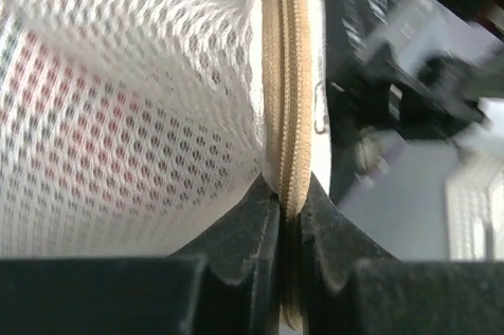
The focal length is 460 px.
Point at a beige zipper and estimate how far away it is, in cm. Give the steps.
Position in the image: (284, 34)
Opposite edges: (264, 112), (312, 110)
Size in pixels = sqrt((312 - 264)^2 + (112 - 110)^2) = 48 px
Actual size: about 1.1 cm
Depth = focal length * actual size / size in pixels = 460 * 1.1 / 48 = 10.5 cm
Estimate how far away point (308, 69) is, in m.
0.10
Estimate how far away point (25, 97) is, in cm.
12.4
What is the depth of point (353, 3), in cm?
55.2
